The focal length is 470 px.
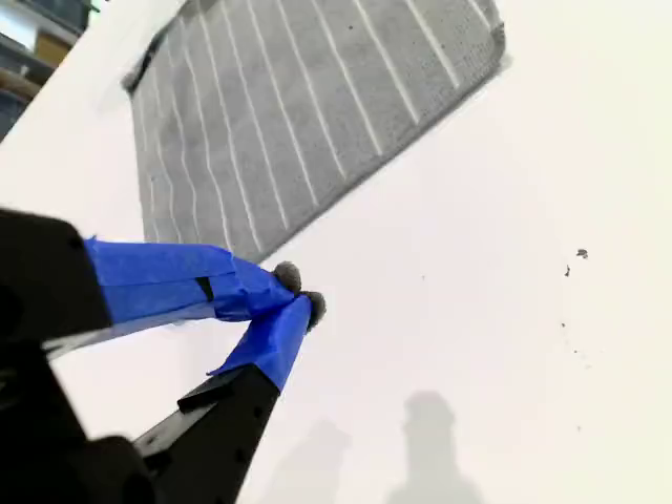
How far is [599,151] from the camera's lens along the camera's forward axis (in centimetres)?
18.3

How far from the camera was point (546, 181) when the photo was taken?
192mm

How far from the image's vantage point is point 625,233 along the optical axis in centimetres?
17.2

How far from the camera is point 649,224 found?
0.17 m

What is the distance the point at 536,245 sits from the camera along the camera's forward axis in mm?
188

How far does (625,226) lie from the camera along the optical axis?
6.78 inches

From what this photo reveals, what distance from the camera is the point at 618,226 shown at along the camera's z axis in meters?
0.17
